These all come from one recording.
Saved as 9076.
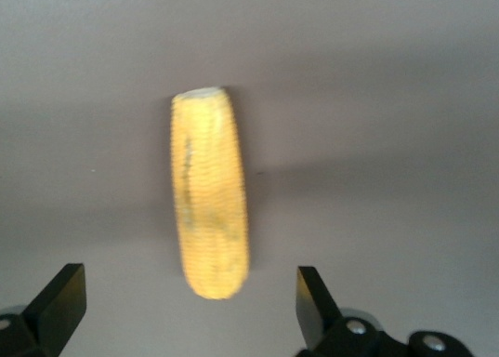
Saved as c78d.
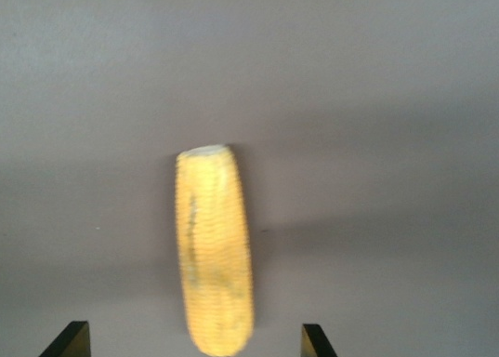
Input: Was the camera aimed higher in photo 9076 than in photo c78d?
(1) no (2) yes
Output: (1) no
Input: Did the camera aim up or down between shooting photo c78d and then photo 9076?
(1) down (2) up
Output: (1) down
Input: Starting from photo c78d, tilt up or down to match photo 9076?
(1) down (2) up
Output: (1) down
